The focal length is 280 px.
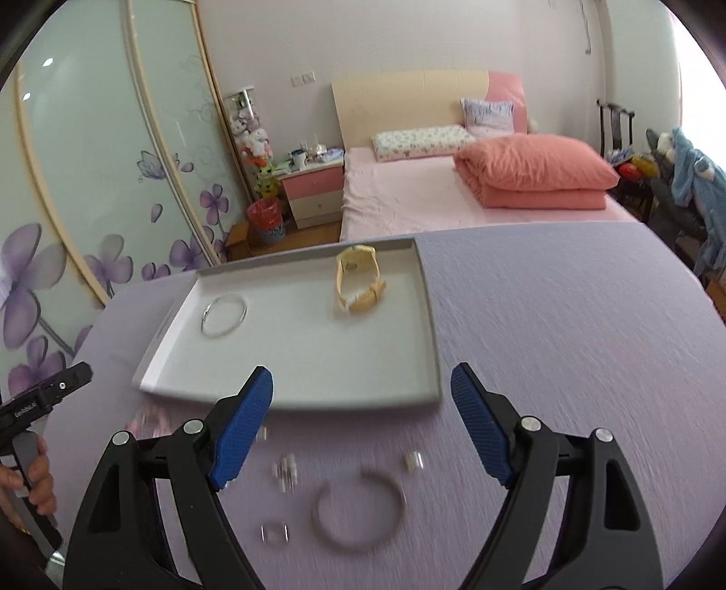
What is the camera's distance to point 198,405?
219mm

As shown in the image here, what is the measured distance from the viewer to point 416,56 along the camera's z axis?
1456mm

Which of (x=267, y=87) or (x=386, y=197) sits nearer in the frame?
(x=386, y=197)

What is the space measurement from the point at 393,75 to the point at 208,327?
2.048 m

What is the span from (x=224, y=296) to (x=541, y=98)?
8.674 ft

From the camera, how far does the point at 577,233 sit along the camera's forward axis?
335mm

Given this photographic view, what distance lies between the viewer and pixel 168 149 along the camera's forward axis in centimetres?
112.4

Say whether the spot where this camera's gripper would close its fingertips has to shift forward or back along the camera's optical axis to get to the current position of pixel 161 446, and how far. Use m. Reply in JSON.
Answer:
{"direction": "back", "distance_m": 0.069}

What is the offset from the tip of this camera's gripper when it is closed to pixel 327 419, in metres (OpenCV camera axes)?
(-0.030, 0.067, 0.086)

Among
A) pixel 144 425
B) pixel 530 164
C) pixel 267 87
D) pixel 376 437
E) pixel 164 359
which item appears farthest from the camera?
pixel 267 87

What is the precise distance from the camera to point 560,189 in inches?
33.94

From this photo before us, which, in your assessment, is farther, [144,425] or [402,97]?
[402,97]

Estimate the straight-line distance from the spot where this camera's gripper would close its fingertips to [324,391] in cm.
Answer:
12.0

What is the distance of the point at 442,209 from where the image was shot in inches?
41.31

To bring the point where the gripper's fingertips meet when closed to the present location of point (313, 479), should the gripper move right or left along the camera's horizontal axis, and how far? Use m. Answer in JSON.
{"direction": "left", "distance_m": 0.038}

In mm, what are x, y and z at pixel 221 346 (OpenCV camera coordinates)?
(-165, 60, 295)

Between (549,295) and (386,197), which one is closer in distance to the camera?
(549,295)

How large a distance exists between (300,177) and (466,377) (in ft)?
6.367

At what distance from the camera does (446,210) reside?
104.5 centimetres

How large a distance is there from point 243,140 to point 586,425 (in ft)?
7.332

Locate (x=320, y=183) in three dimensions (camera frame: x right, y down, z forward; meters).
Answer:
(-0.288, -0.769, 1.813)

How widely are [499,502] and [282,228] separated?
2.056 m

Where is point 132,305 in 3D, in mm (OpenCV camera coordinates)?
(-452, 22, 412)

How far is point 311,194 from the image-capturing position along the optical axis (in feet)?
6.134

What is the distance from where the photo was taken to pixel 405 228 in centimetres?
98.8

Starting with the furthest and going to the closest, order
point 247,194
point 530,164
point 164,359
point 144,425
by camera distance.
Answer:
point 247,194 > point 530,164 > point 164,359 > point 144,425

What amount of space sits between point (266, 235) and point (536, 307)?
1.927 m
